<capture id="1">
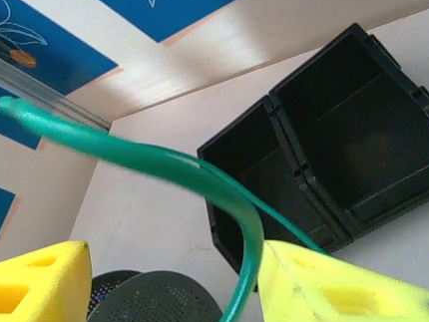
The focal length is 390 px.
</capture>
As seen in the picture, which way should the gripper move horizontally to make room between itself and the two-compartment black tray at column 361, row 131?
left
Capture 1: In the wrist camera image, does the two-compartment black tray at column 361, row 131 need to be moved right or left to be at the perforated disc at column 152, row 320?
left
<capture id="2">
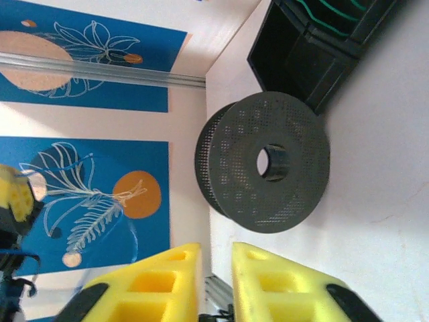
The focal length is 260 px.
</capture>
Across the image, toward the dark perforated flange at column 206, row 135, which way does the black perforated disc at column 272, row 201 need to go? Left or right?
left
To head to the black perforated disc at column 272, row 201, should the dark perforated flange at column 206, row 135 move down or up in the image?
down
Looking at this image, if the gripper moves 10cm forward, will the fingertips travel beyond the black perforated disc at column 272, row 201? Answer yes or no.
no
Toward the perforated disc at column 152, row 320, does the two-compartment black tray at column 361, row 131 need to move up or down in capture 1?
down
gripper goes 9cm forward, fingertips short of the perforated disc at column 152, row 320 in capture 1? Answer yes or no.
yes
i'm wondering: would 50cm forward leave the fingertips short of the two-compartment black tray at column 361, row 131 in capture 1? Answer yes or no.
no
